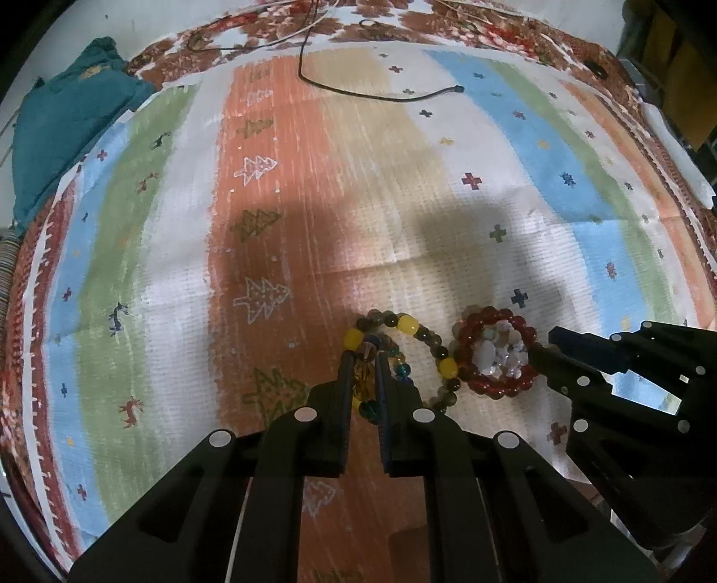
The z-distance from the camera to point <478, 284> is 19.4 cm.
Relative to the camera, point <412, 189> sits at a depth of 21.8 cm.
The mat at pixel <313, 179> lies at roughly 22.0 cm from the camera.
